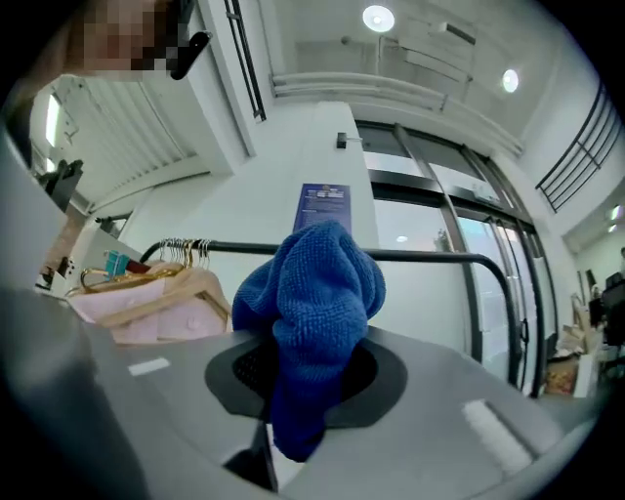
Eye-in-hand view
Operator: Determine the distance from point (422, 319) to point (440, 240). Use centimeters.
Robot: Close to 74.8 cm.
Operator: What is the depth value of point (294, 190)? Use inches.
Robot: 34.7 in from the camera.
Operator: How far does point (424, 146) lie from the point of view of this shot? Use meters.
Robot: About 1.909 m from the camera.
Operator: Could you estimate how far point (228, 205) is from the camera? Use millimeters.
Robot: Around 890 mm.
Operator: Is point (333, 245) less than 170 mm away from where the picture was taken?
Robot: Yes.
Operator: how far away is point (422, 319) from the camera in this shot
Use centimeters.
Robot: The depth is 81.8 cm.
